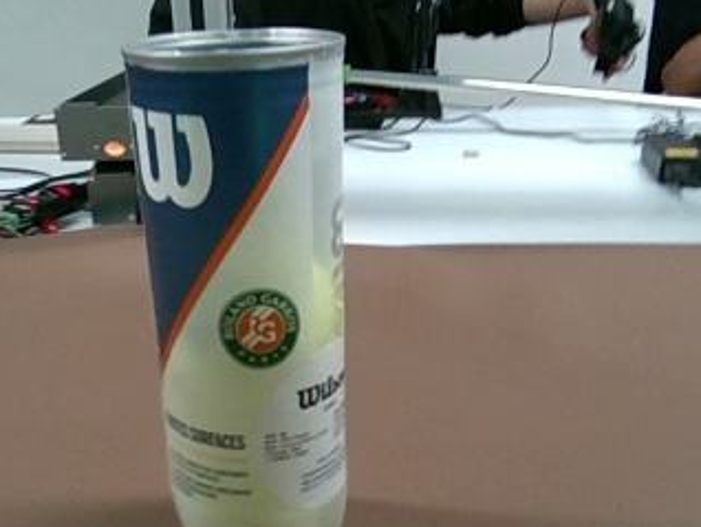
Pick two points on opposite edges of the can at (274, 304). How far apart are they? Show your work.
Actual size ≈ 6.9 cm
Opposite edges: (153, 306), (342, 304)
Size in the image = √((342 − 153)² + (306 − 304)²) = 189 px
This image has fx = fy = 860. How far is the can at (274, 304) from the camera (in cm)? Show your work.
Depth = focal length × actual size ÷ size in the image = 860 × 6.9 ÷ 189 = 31.4 cm
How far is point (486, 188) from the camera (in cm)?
91.4
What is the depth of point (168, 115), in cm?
27.1
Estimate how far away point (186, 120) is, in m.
0.269
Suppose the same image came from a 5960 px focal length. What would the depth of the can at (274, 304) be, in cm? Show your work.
Depth = focal length × actual size ÷ size in the image = 5960 × 6.9 ÷ 189 = 217.6 cm
